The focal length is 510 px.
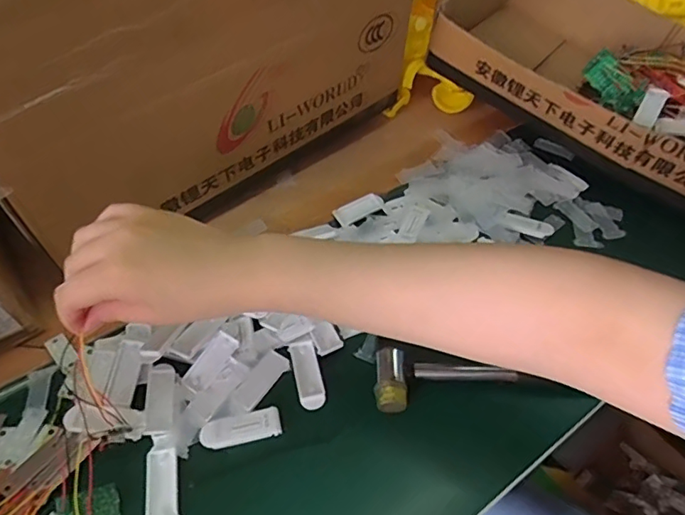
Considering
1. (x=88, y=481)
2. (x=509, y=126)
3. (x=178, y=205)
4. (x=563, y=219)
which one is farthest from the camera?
(x=509, y=126)

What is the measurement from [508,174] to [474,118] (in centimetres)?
12.1

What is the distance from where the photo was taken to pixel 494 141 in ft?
2.08

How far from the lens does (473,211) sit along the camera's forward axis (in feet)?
1.72

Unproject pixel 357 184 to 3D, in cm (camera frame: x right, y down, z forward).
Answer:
(1.7, -8.1, 57.0)

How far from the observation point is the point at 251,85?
450 millimetres

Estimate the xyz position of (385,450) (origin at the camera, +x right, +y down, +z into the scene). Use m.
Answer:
(0.031, 0.141, 0.376)

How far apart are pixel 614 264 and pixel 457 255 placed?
0.298ft

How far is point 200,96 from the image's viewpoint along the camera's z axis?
43.9 centimetres

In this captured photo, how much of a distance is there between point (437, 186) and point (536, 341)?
284mm

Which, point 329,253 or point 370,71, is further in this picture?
point 370,71

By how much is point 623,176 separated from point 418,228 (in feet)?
0.75

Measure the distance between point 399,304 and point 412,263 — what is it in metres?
0.03

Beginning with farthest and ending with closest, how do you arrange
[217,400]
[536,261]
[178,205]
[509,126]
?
1. [509,126]
2. [178,205]
3. [217,400]
4. [536,261]

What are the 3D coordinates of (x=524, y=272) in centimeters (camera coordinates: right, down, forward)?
(10.3, 0.9, 29.2)

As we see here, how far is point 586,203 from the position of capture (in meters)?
0.55

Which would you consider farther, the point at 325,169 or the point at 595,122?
the point at 325,169

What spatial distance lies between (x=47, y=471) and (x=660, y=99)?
2.126ft

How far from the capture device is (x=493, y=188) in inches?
21.22

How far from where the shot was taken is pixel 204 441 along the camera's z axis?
1.226 feet

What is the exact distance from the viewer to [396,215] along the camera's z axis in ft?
1.74

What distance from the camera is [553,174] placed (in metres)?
0.57

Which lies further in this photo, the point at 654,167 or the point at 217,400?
the point at 654,167
